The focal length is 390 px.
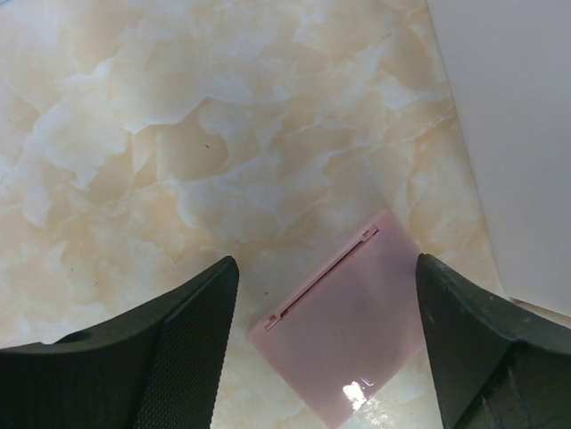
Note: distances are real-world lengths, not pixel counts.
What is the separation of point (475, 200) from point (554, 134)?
0.06 metres

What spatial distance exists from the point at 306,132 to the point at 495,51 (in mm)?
75

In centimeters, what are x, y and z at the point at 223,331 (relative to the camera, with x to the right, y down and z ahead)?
(-2.0, 3.8, 12.8)

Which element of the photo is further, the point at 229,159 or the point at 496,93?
the point at 229,159

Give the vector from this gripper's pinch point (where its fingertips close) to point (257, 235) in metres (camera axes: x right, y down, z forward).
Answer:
(-0.027, -0.011, 0.009)

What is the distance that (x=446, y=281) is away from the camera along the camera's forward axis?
0.356 feet

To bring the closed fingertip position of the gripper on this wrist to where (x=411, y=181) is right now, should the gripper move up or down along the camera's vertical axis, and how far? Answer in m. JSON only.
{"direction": "up", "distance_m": 0.033}

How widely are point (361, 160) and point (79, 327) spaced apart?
0.422 ft

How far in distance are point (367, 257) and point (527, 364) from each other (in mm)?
97

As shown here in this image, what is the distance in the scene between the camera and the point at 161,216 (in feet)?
0.52

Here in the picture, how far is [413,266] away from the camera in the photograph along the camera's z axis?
0.16 metres

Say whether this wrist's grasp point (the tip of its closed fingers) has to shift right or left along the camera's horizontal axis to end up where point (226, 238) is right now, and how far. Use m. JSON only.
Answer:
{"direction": "left", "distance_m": 0.039}

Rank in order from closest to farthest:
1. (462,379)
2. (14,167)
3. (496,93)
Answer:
1. (462,379)
2. (496,93)
3. (14,167)

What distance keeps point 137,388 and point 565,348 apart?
7.3 centimetres

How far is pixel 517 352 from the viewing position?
0.07 metres

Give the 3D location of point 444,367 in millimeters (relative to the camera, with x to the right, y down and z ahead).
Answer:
(46, 44, 107)

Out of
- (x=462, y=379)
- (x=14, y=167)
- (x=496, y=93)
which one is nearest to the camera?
(x=462, y=379)

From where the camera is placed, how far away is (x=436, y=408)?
159 mm

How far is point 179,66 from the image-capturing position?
157mm

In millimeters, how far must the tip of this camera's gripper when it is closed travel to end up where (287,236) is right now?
21

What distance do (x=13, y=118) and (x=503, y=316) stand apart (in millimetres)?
178

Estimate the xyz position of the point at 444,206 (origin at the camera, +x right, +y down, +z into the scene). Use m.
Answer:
(0.068, -0.003, 0.159)

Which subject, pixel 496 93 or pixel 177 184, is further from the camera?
pixel 177 184

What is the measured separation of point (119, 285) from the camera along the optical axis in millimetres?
156

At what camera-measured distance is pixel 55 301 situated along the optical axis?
15.6cm

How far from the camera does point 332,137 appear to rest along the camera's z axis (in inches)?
6.23

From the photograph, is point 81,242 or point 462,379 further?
point 81,242
